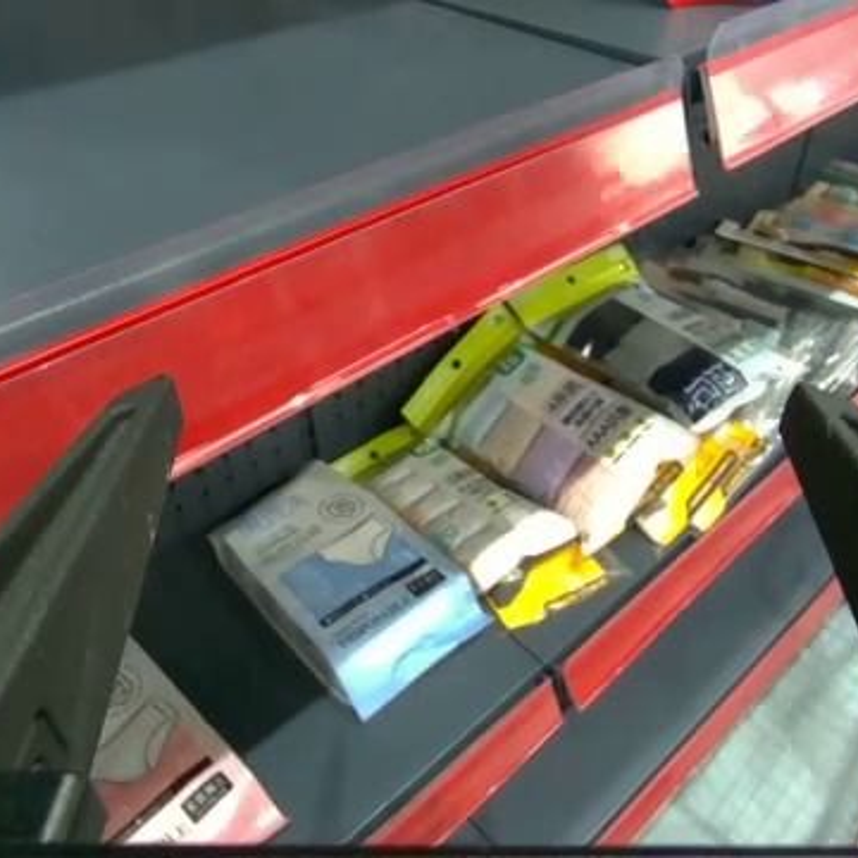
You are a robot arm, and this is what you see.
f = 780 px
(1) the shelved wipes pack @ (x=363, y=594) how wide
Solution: About 128 mm.
